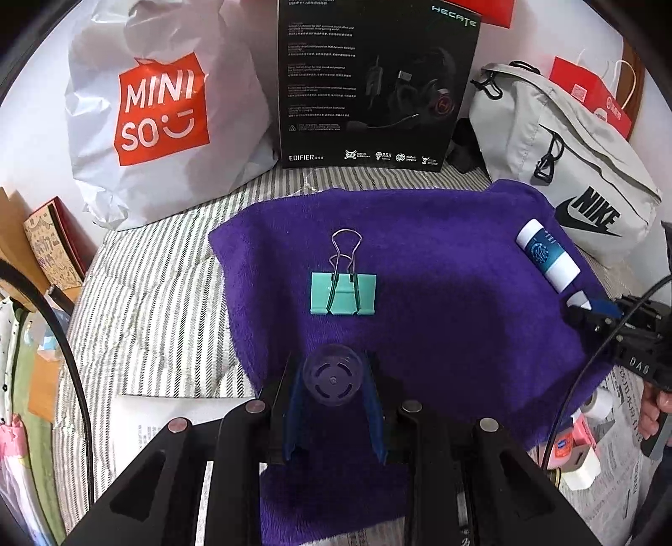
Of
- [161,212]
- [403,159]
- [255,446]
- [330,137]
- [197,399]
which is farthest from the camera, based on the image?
[403,159]

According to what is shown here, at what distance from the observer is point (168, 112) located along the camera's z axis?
126 mm

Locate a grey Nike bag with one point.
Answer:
(579, 177)

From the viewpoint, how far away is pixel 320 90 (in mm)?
201

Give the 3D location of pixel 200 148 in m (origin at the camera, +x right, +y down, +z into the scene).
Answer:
(-0.109, -0.119, 0.170)

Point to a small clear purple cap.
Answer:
(333, 379)

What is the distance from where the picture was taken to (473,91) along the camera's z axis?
0.25m

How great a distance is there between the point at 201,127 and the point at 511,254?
0.995ft

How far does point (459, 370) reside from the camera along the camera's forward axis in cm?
14.9

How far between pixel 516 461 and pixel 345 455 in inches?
3.55

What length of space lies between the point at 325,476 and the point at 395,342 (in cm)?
9.2

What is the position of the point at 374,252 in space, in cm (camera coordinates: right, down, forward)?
(3.4, -3.1, 20.1)

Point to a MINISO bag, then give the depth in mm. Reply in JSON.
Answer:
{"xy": [164, 109], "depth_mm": 123}

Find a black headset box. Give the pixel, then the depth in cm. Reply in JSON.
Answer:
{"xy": [373, 84], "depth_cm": 20.0}

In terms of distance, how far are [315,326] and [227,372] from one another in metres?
0.07

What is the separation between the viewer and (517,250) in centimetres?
21.8

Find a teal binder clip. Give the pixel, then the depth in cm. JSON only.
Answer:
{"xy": [342, 291], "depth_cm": 16.2}

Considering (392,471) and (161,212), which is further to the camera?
(161,212)

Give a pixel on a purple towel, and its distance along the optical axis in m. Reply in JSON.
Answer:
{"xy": [441, 273], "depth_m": 0.193}

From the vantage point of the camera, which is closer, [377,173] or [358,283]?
[358,283]

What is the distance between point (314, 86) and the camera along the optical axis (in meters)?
0.20

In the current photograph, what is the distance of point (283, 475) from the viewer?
0.09m

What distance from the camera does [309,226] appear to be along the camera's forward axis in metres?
0.19
